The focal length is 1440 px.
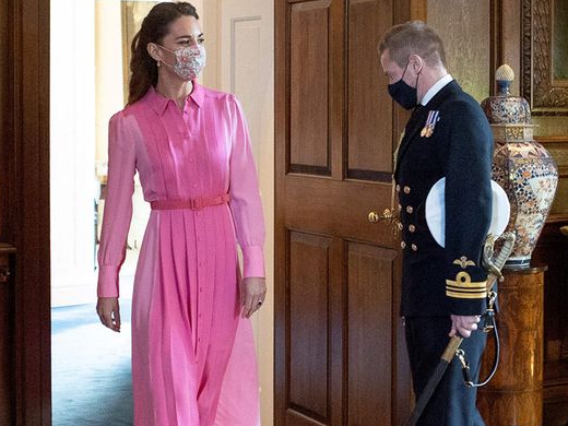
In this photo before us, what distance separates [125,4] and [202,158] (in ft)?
22.7

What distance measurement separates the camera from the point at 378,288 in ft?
16.5

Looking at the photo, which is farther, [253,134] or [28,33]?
[253,134]

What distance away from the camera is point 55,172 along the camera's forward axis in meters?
10.5

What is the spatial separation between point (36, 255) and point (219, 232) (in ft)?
3.54

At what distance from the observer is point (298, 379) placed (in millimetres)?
5610

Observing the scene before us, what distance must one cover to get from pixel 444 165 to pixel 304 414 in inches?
67.8

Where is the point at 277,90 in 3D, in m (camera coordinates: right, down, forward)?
(-0.02, -0.47, 5.58)

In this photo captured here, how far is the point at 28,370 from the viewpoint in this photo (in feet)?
16.4

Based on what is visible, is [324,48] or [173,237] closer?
[173,237]

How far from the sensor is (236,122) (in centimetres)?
425

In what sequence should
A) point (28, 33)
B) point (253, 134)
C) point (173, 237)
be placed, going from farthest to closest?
1. point (253, 134)
2. point (28, 33)
3. point (173, 237)

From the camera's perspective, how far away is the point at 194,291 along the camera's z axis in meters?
4.15

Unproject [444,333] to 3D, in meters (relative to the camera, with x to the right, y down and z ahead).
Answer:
(0.47, 0.35, 4.25)

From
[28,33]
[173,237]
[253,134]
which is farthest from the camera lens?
[253,134]

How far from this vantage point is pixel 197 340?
13.7 ft

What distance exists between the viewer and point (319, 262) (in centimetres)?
541

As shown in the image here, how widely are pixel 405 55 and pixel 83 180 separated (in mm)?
6525

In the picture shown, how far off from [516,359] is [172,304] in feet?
6.27

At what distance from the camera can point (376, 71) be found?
16.4ft

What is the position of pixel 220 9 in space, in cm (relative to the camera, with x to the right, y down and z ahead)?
(-27, -86, 612)

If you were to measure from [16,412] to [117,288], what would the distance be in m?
1.09

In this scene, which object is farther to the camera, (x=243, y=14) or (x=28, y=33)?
(x=243, y=14)
